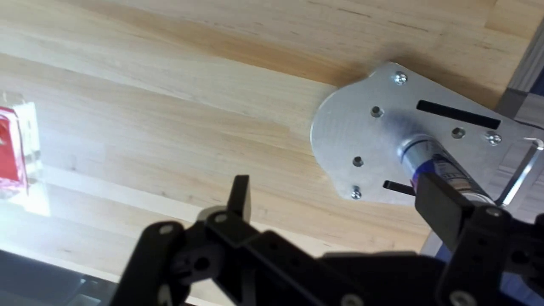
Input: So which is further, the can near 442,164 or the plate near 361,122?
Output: plate
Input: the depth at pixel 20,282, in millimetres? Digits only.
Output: 1081
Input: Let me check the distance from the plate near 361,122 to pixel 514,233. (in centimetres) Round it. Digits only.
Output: 29
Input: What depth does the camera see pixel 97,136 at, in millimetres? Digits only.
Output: 488
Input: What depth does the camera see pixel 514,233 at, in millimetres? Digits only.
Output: 112
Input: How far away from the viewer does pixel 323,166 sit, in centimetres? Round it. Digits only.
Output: 42
